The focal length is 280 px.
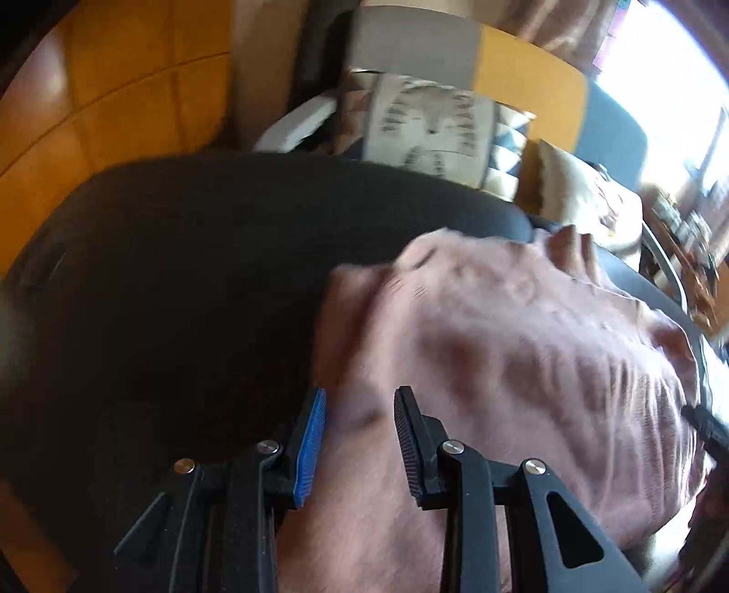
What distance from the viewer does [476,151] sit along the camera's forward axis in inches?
22.62

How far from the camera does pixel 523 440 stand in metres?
0.119

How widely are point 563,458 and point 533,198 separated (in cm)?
82.3

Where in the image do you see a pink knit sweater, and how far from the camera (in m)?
(524, 346), 0.156 m

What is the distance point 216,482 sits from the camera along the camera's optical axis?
0.063 metres

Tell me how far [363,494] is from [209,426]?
0.359 ft

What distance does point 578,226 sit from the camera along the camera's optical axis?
1.886ft

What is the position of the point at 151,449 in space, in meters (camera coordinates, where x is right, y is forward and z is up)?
(-0.136, 0.131, -0.087)

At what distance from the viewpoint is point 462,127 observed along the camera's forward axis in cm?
55.2

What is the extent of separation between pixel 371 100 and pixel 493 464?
76.5 cm

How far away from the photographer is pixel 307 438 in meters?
0.083

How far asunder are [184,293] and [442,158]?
2.163ft

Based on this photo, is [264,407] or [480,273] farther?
[480,273]

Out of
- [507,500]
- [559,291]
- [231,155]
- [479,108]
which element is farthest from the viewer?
[479,108]

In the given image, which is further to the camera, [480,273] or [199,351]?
[480,273]

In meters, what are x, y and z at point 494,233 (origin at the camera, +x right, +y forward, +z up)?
(0.155, 0.282, 0.096)

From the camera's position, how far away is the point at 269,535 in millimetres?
47

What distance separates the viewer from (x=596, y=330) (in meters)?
0.184

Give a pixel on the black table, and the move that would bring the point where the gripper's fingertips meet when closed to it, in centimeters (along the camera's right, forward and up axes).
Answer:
[182, 273], offset (-15.6, 8.0, 7.4)
